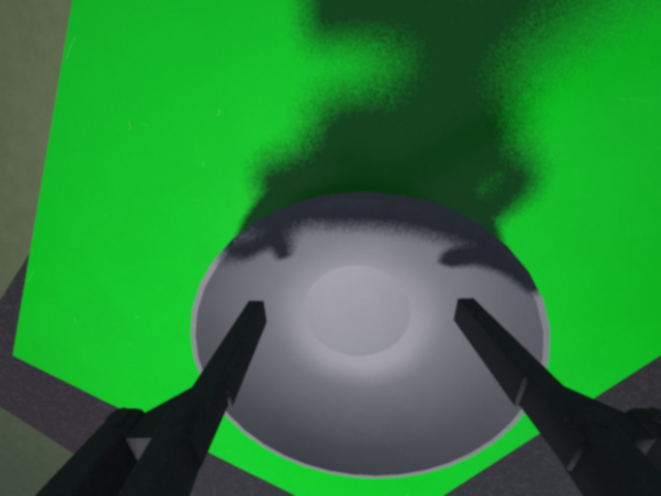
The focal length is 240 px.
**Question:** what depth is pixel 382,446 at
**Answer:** 17.4 centimeters

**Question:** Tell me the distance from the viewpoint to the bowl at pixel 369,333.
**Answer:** 18.8 centimeters

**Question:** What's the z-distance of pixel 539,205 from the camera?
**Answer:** 15.0 centimeters

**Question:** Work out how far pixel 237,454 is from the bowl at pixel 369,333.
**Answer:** 21.6 centimeters

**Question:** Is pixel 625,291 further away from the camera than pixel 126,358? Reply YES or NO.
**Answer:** NO

